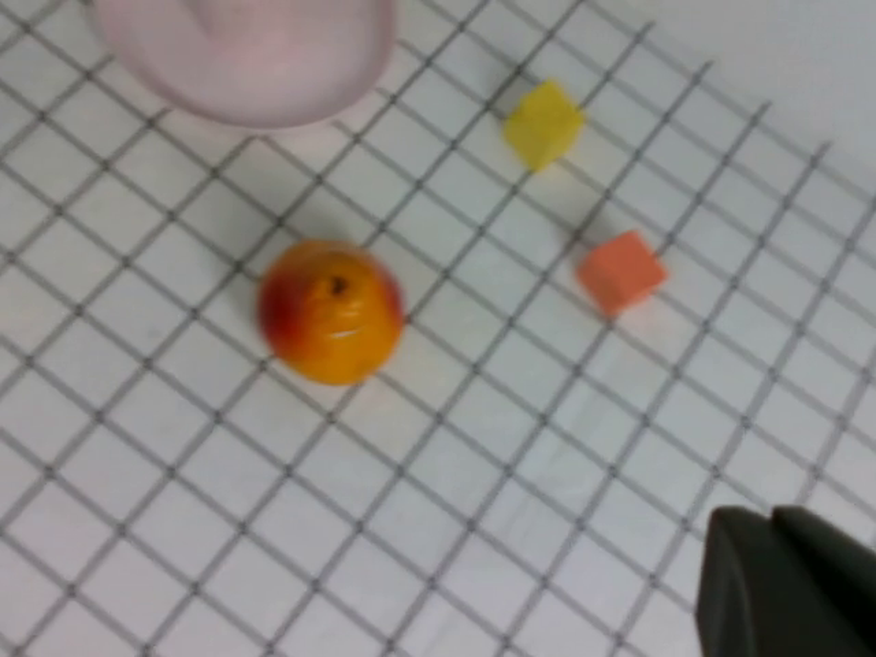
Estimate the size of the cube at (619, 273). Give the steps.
True size ~ 4.2 cm
Edge pixels: (592, 295), (650, 250)
Size in pixels = sqrt((650 - 592)**2 + (295 - 250)**2) = 73 px
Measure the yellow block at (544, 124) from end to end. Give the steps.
True size ~ 4.2 cm
Edge pixels: (515, 149), (572, 102)
Size in pixels = sqrt((572 - 515)**2 + (149 - 102)**2) = 74 px
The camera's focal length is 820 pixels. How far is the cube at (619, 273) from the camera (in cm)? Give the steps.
Depth = focal length * true size / size in pixels = 820 * 4.2 / 73 = 47.2 cm
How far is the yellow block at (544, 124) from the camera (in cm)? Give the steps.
Depth = focal length * true size / size in pixels = 820 * 4.2 / 74 = 46.5 cm
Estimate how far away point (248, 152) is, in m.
0.484
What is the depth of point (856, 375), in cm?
48.6
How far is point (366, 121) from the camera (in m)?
0.500
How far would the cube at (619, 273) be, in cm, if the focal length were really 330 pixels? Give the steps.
Depth = focal length * true size / size in pixels = 330 * 4.2 / 73 = 19.0 cm
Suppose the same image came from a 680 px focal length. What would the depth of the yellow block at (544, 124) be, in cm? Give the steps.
Depth = focal length * true size / size in pixels = 680 * 4.2 / 74 = 38.6 cm
